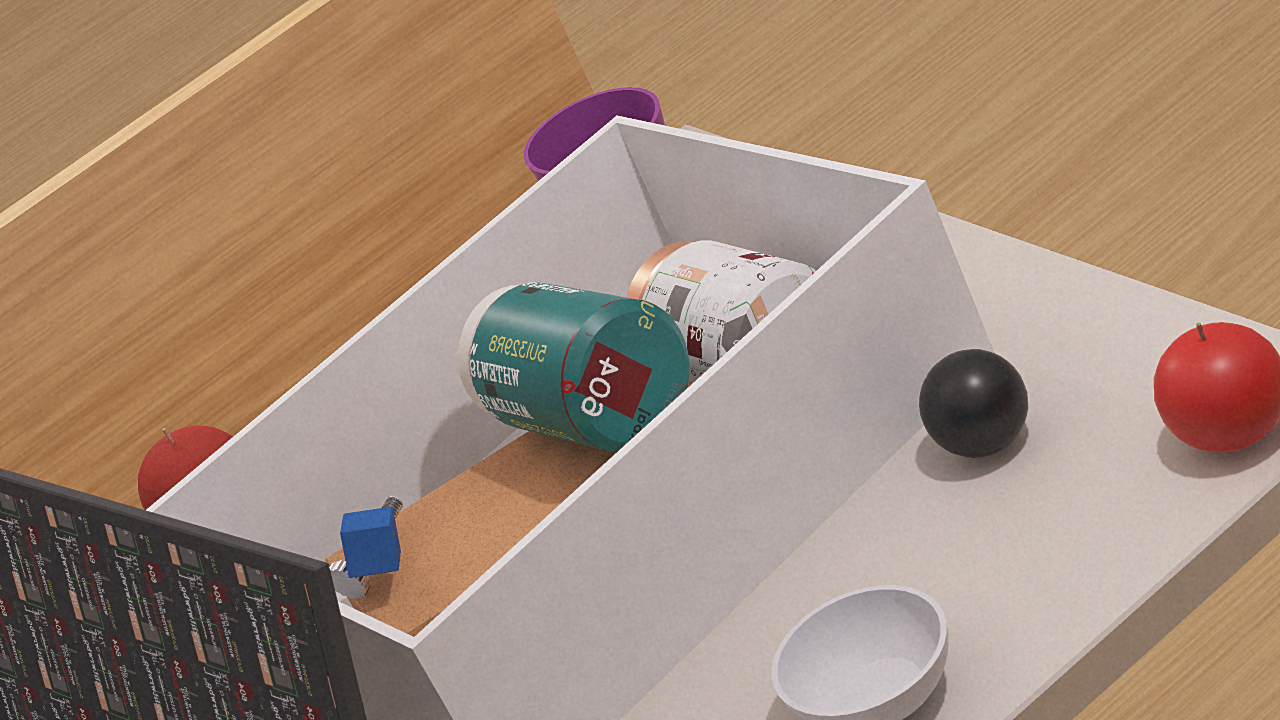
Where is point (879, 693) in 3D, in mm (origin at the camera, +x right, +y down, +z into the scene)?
(115, 160, 1355)

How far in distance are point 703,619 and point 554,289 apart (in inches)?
8.10

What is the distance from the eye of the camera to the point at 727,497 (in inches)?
56.63

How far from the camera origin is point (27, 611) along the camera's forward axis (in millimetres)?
1445

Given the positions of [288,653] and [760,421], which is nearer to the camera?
[288,653]

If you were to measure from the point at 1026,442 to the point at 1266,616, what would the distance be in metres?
0.940

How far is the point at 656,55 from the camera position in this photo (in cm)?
359.8

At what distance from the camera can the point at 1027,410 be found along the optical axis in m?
1.463

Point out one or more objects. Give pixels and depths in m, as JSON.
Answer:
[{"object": "cube", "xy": [370, 542], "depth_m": 1.474}, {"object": "ball", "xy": [973, 403], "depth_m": 1.442}]

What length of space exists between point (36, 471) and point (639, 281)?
1.609 feet

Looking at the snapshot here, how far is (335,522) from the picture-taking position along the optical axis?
62.97 inches

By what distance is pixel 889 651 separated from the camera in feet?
4.506

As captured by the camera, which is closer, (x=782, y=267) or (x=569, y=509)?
(x=569, y=509)

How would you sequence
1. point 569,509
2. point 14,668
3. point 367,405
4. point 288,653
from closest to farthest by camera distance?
point 288,653 < point 569,509 < point 14,668 < point 367,405

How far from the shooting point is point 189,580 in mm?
1314

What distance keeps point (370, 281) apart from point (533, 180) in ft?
0.472

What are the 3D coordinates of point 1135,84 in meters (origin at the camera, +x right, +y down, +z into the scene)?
(0.544, -0.303, 3.092)

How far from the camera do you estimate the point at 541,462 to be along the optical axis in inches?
60.94
